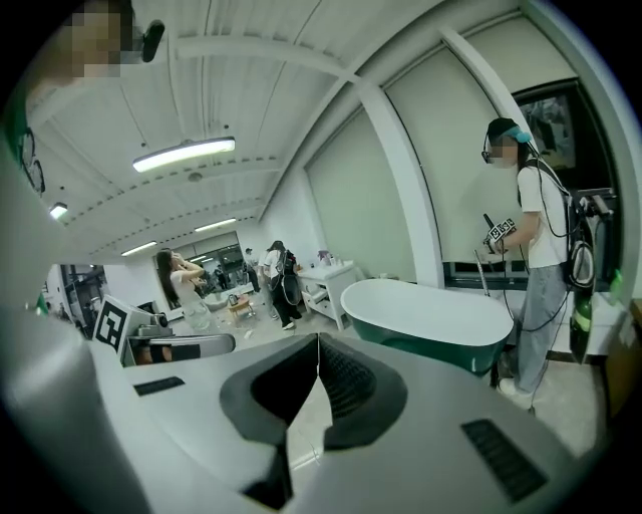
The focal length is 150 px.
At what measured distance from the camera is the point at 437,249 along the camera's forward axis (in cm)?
113.6

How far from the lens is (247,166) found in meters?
2.181

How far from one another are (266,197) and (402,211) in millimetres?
3560

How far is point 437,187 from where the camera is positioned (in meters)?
1.039

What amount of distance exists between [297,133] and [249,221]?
3.259m

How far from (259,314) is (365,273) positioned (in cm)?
245.2

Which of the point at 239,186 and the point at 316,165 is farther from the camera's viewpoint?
the point at 239,186

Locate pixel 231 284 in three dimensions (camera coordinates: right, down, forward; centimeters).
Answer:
(-274.6, 75.1, 422.2)

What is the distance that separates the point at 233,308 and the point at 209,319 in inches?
57.90

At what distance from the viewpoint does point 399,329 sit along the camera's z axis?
795 millimetres

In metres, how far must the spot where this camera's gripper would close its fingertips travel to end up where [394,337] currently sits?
0.951

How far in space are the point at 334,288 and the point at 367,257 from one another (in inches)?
23.68

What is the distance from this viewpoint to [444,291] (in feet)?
3.340

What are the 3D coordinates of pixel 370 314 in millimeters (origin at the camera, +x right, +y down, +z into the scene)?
(456, 503, 1314)

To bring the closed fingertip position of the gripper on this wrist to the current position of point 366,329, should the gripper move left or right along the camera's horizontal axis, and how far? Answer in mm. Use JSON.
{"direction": "right", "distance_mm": 322}

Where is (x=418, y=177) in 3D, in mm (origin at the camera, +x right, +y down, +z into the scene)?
(816, -693, 1047)

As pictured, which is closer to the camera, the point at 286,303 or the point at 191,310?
the point at 191,310

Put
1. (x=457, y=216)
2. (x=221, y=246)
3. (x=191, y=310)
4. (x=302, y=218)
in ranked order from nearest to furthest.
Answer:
(x=457, y=216)
(x=191, y=310)
(x=302, y=218)
(x=221, y=246)

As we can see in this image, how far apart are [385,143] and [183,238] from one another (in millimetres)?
5375

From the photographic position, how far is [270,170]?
241.5 centimetres

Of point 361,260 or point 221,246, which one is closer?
point 361,260

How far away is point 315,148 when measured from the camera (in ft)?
6.490

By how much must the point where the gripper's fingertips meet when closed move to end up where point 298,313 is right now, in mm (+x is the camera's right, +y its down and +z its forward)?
(-382, 871, 2407)

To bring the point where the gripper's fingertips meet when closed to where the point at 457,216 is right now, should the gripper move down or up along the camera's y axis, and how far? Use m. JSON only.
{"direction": "up", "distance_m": 0.415}

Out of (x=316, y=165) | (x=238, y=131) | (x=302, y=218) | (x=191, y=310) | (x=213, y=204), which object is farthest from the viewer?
(x=213, y=204)

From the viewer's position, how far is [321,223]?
2.568 m

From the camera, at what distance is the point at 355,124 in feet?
4.680
